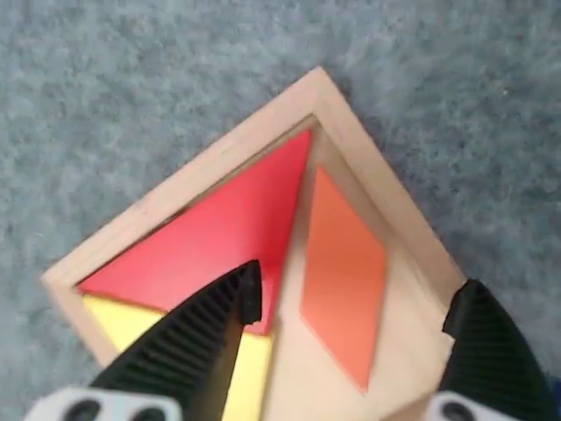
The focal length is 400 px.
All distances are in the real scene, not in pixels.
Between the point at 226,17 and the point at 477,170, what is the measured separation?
0.091m

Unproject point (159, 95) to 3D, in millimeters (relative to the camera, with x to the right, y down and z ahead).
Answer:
(-40, -38, 136)

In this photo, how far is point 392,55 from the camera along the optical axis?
0.396 ft

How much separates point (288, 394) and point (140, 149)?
10.3cm

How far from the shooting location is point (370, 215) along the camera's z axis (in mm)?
129

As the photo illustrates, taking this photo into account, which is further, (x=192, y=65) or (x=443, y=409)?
(x=192, y=65)

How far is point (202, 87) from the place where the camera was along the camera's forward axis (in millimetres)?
133

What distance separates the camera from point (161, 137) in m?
0.139

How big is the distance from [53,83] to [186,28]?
5.4 cm

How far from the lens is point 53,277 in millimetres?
153

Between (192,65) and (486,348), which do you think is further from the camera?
(192,65)

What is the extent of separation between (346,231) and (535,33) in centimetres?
7.8

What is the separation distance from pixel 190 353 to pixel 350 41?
3.88 inches

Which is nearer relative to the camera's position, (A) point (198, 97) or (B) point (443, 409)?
(B) point (443, 409)

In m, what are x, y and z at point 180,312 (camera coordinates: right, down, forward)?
(-0.024, 0.027, 0.100)

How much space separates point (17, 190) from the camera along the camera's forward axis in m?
0.152

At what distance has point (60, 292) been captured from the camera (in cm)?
15.3

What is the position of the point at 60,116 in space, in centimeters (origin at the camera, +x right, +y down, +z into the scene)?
(-7.8, -3.2, 14.4)

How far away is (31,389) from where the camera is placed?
0.164 m

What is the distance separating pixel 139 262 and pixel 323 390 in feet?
0.264

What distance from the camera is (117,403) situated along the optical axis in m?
0.073
